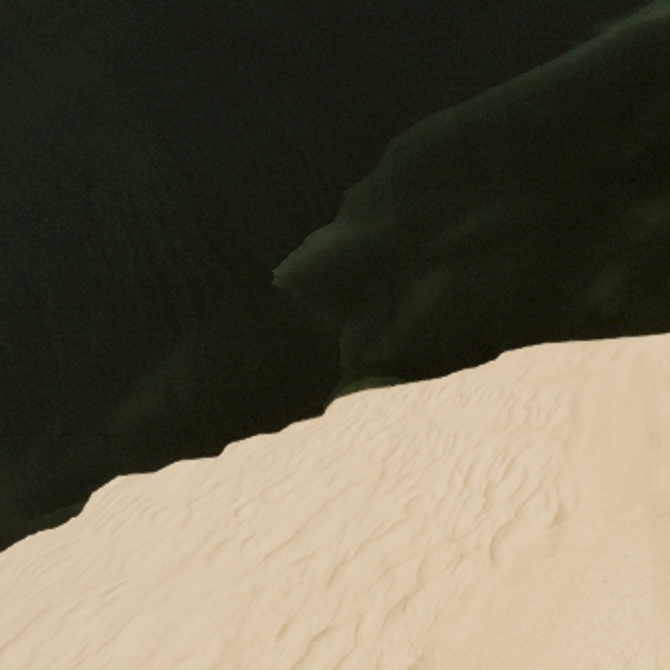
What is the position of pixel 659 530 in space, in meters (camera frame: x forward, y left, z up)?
(2.93, -1.55, -0.93)

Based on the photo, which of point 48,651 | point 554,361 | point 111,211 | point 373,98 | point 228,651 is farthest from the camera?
point 111,211

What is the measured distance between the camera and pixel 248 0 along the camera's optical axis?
21188 millimetres

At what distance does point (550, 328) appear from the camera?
46.8ft

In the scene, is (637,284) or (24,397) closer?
(637,284)

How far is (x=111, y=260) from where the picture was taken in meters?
25.9

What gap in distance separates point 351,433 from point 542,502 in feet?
15.7

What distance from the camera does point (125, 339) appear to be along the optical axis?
2558cm

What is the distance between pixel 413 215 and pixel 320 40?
25.8ft

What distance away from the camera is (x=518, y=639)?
3.13 meters

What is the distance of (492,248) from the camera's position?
15.6 metres

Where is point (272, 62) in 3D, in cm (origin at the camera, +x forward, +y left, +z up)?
(2149, 205, 939)

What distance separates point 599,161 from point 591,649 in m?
14.6

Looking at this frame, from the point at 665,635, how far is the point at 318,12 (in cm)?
2151

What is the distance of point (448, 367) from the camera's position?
15.3 meters

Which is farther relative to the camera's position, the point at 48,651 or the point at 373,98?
the point at 373,98

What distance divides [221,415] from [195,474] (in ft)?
36.8

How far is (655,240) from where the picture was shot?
13.4m

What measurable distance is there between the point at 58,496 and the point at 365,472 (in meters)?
21.7

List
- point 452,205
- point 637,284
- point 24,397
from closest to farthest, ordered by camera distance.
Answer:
point 637,284 → point 452,205 → point 24,397

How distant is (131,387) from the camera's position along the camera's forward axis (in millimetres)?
25245

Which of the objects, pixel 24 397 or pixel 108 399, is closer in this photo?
pixel 108 399

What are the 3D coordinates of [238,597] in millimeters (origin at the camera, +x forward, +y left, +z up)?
(8072, 1058, -3060)
